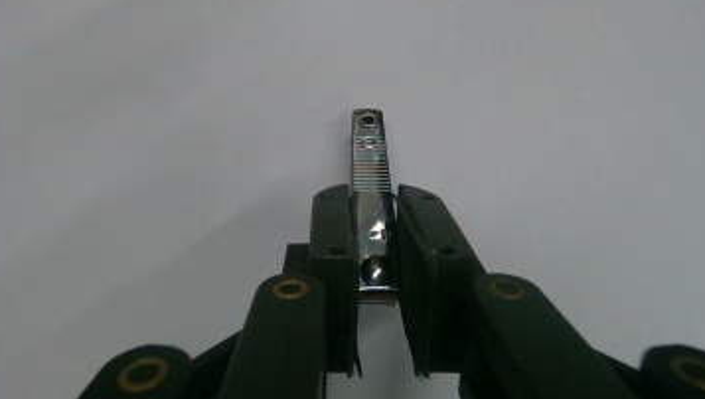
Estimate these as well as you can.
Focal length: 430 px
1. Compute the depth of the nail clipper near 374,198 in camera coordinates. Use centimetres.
9.7 cm
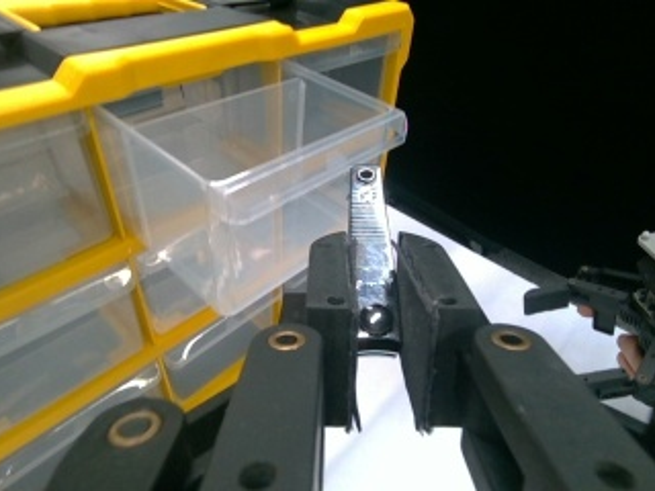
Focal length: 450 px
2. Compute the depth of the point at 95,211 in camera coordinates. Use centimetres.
23.8 cm
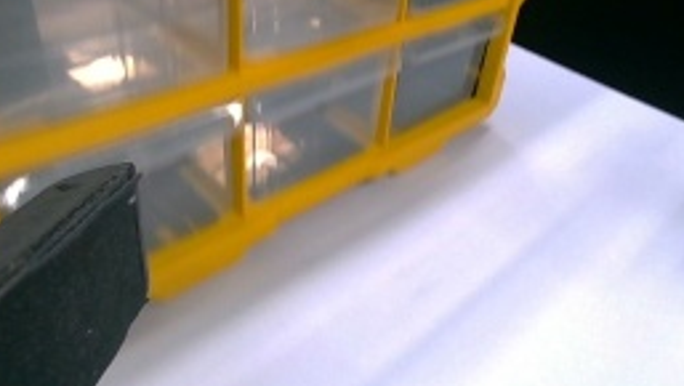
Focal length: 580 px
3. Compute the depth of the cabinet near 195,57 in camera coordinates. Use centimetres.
26.6 cm
